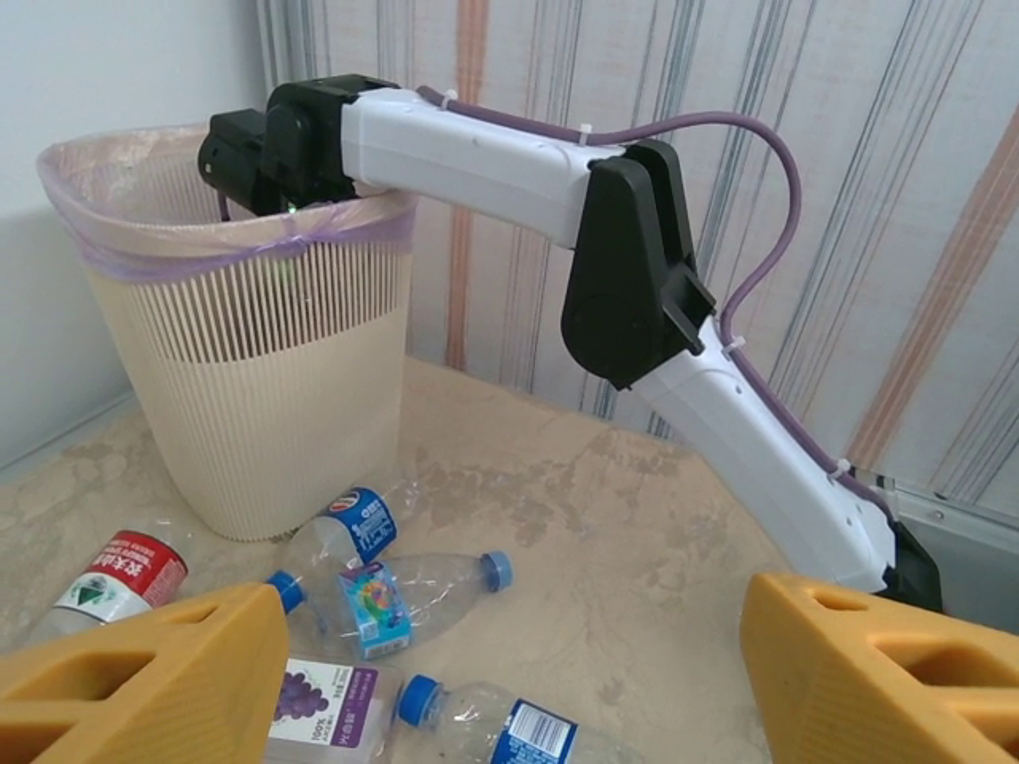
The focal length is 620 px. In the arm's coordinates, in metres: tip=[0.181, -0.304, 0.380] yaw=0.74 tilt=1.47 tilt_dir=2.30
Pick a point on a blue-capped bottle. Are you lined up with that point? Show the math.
Blue-capped bottle: at (379, 608)
Going straight down, the gripper lands: below the image
Offset right in the image ≈ -0.067 m
Offset up in the image ≈ 0.231 m
Image right, in the arm's axes = (cos(yaw), sin(yaw)) = (cos(0.74), sin(0.74)) = (0.738, 0.674)
Image up, in the arm's axes = (-sin(yaw), cos(yaw)) = (-0.674, 0.738)
Move = offset right × image right + offset up × image up = -0.067 × (0.738, 0.674) + 0.231 × (-0.674, 0.738) = (-0.205, 0.125) m
New position = tip + move = (0.181, -0.304) + (-0.205, 0.125) = (-0.024, -0.179) m
Distance to move = √((-0.205)² + 0.125²) = 0.240 m
Lined up (within 0.02 m)? 0.240 ≥ 0.02, so no
